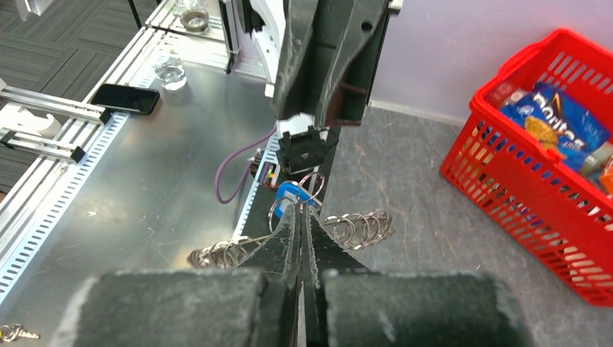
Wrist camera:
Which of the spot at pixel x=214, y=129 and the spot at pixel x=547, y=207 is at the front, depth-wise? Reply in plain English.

I'd say the spot at pixel x=547, y=207.

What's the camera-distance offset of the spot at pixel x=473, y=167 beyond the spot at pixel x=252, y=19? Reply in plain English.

The spot at pixel x=473, y=167 is farther by 8.7cm.

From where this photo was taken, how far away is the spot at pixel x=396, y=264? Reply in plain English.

It's roughly 60.8cm from the lens.

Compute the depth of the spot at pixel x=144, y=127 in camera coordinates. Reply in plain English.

Its depth is about 72.3cm.

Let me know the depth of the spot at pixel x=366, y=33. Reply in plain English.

Roughly 18.9cm.

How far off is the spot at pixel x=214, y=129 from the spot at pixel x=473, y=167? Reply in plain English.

Straight line: 56.7cm.

